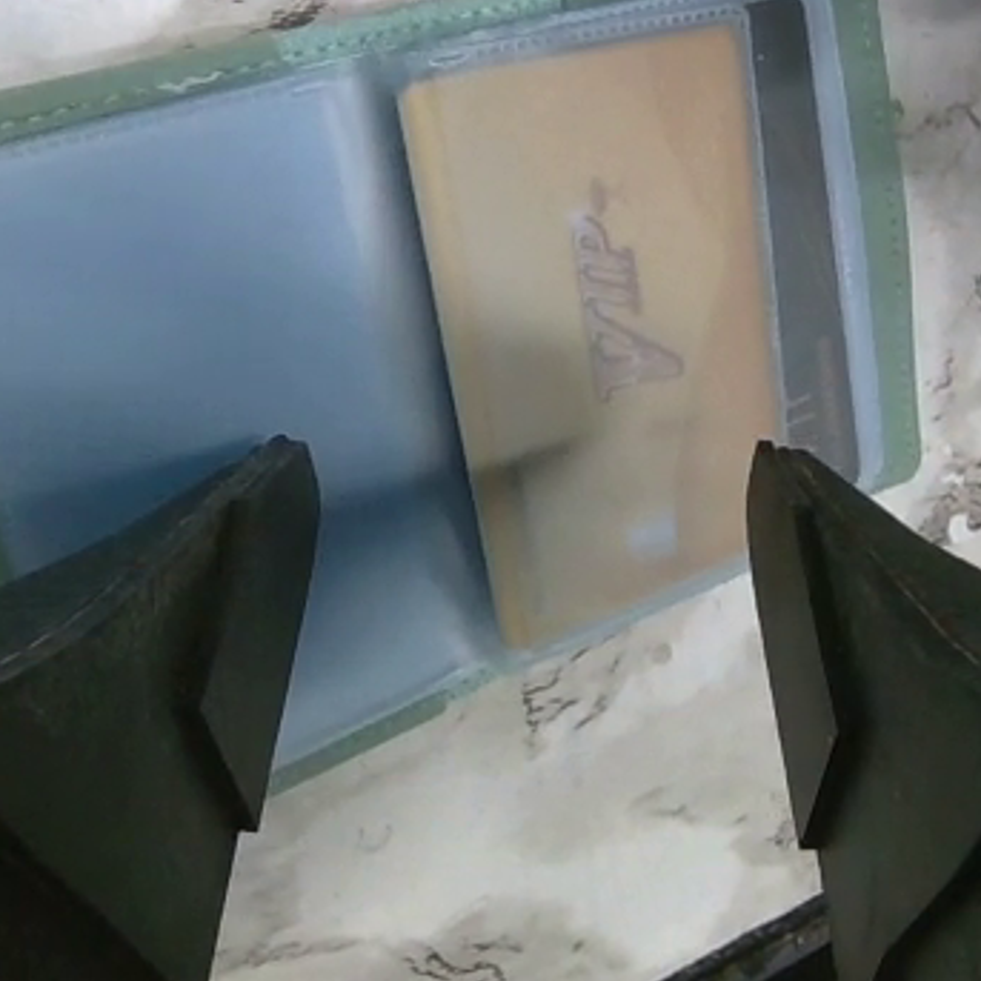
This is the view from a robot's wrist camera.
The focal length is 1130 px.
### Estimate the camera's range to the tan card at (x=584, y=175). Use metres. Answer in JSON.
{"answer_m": 0.162}

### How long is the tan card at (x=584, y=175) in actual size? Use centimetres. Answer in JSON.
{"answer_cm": 8.6}

